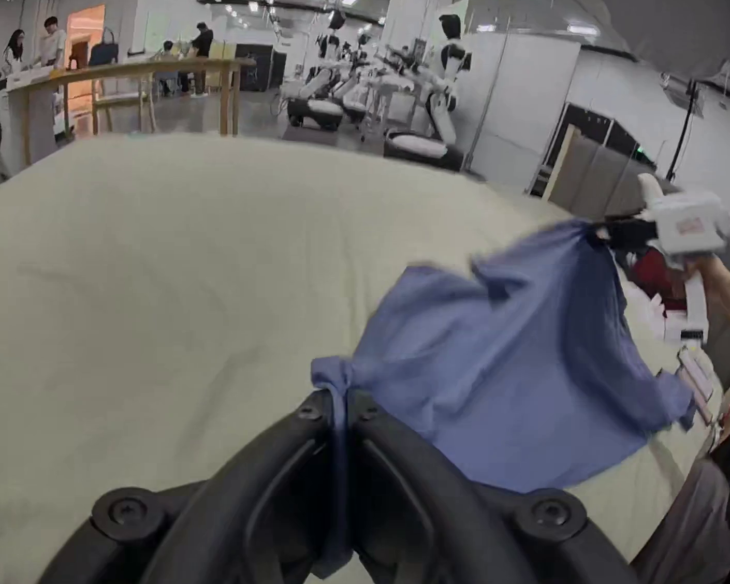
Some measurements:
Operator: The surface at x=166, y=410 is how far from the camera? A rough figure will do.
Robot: Roughly 0.19 m.
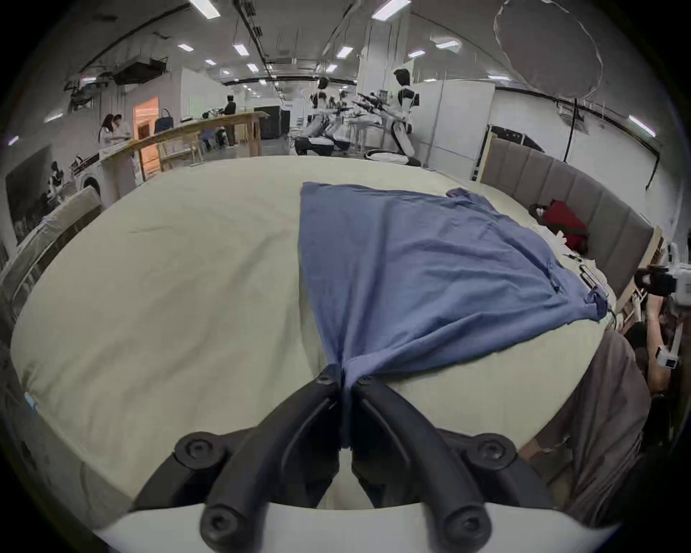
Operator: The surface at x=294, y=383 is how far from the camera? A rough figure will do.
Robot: Roughly 0.13 m.
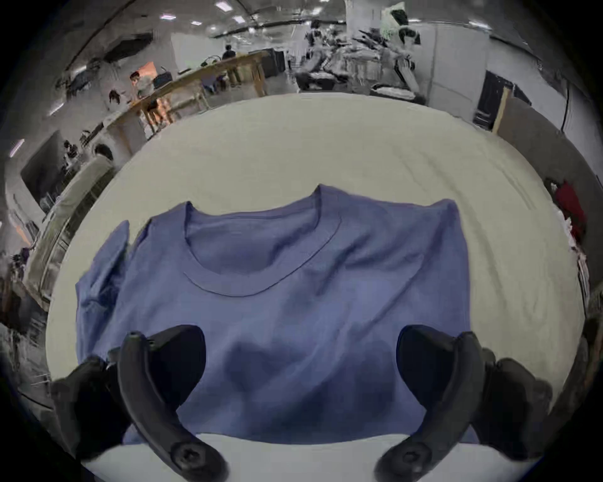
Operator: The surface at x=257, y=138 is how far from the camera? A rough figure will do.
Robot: Roughly 0.31 m.
